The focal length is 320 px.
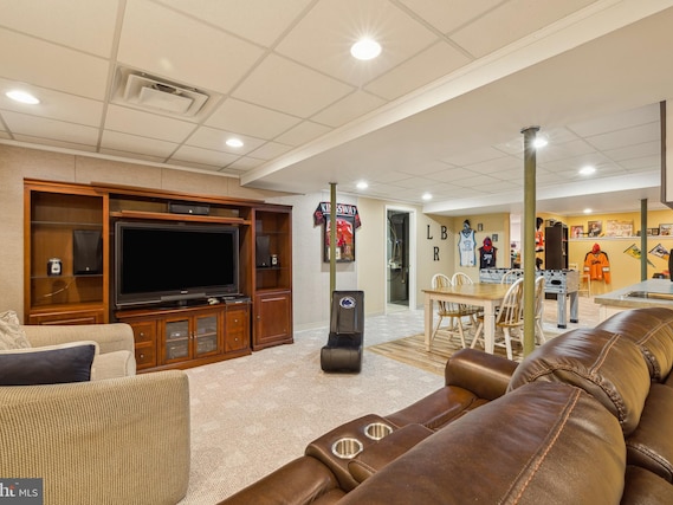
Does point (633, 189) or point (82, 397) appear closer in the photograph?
point (82, 397)

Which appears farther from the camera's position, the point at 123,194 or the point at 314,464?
the point at 123,194

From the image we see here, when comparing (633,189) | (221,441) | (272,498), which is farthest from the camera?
(633,189)

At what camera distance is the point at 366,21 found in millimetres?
1557

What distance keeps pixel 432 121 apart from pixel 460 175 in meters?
2.47

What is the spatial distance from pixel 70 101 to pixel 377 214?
486cm

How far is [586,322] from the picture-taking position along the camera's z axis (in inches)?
224

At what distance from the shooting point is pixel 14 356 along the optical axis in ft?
4.84

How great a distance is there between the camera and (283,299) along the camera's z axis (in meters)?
4.49

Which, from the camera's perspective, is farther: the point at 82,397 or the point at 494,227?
the point at 494,227

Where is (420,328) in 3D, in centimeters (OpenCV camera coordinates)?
(141, 127, 538)

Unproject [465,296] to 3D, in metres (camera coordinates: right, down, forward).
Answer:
(1.53, 0.52, 3.80)

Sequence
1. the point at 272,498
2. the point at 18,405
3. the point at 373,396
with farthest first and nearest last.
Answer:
the point at 373,396 > the point at 18,405 > the point at 272,498

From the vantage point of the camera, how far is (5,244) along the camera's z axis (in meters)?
3.10

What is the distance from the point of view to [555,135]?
3.05 metres

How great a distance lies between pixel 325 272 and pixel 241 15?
4.25 metres

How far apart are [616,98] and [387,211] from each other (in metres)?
4.58

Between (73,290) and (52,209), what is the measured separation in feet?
2.85

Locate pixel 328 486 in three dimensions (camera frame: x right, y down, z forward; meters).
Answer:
(-0.03, 0.78, 1.07)

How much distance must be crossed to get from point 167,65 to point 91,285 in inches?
110

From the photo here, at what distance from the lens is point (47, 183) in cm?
305

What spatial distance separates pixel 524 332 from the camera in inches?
105

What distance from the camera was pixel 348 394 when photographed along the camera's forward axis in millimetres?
2903
